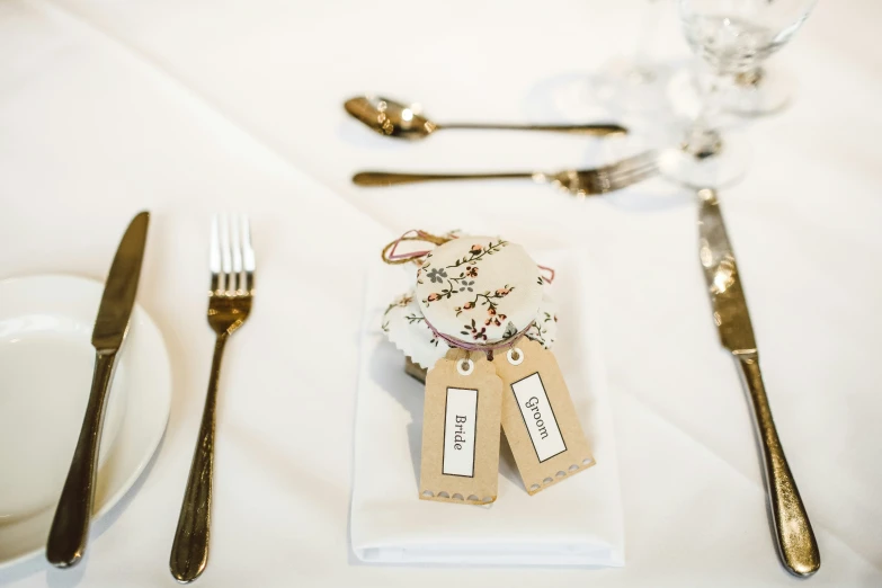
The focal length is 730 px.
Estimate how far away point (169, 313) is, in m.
0.384
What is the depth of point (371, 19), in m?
0.514
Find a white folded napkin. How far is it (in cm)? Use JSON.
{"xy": [514, 510], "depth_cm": 31.9}
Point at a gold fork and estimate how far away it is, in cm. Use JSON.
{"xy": [223, 323], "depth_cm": 38.1}
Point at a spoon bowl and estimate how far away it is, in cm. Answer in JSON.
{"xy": [390, 117], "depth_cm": 45.8}
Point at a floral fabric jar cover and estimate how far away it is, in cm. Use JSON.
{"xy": [470, 300], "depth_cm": 29.1}
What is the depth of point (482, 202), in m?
0.434
